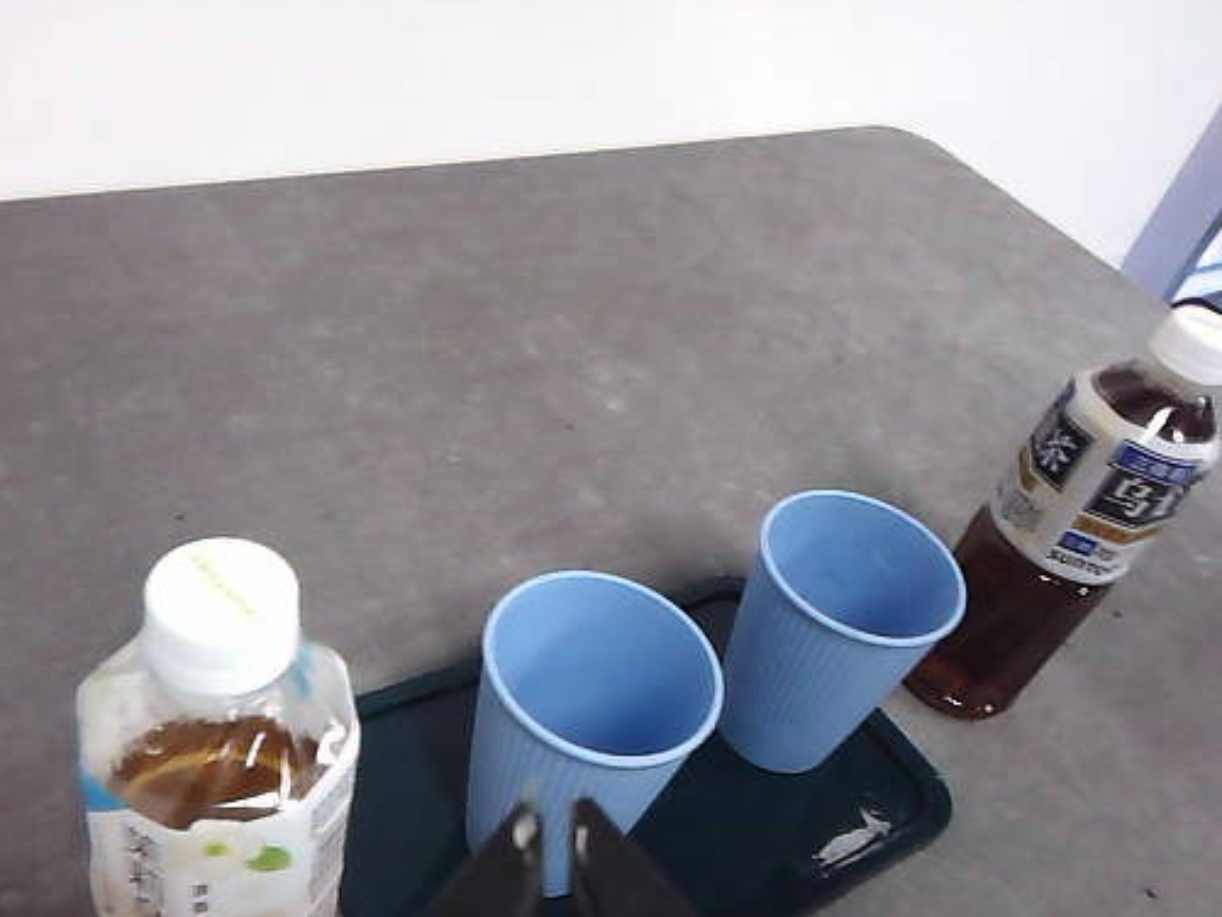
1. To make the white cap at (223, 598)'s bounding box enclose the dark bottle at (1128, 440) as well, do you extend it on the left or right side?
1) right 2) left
1
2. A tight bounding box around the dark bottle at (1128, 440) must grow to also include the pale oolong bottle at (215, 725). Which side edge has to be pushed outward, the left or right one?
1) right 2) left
2
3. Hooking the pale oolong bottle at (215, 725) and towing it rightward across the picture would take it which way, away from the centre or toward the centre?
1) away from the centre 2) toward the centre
2
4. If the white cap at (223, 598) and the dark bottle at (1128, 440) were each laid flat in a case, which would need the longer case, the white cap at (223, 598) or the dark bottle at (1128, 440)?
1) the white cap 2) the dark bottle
2
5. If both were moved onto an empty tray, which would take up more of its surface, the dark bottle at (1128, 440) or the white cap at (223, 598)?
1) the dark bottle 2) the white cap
1
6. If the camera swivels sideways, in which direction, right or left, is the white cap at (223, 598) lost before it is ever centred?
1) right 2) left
1
